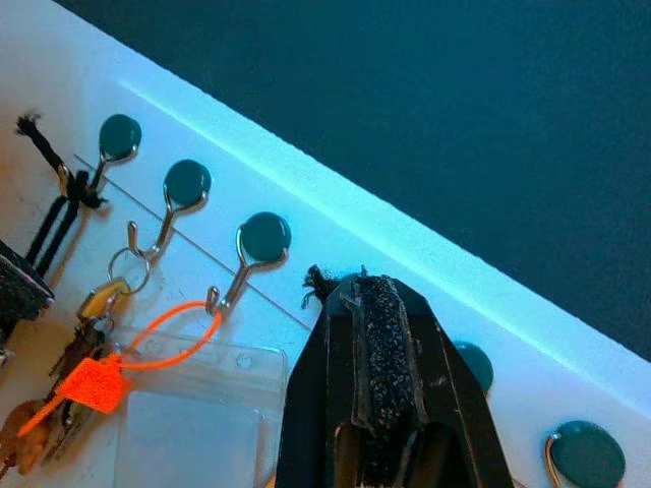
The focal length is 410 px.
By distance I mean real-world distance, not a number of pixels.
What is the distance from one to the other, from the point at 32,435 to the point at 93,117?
13.9cm

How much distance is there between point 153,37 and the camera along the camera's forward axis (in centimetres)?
19.8

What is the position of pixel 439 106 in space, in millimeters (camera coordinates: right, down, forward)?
(47, -54, 168)

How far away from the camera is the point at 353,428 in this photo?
64 millimetres

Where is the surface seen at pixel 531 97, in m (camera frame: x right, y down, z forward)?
(0.082, -0.056, 0.163)

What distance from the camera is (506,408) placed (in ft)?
0.443

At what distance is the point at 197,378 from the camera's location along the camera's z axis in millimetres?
159

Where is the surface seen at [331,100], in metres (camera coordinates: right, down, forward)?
(0.003, -0.059, 0.176)

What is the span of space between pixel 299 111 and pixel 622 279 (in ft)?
0.455

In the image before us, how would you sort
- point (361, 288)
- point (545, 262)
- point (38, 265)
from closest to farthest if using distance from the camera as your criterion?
point (361, 288), point (545, 262), point (38, 265)

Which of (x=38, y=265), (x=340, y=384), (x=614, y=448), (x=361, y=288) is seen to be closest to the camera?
(x=340, y=384)

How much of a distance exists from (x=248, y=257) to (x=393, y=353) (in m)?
0.100

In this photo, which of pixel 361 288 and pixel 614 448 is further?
pixel 614 448

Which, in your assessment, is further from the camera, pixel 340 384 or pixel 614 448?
pixel 614 448

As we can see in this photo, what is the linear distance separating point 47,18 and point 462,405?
0.259 meters

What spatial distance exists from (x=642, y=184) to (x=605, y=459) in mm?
95

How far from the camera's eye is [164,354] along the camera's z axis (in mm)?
163

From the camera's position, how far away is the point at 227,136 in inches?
7.04

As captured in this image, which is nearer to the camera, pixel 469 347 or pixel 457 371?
pixel 457 371

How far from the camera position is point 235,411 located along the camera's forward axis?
0.504ft

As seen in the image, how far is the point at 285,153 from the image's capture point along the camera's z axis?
172 millimetres

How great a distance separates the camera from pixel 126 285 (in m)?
0.173

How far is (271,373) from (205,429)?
3.3 centimetres
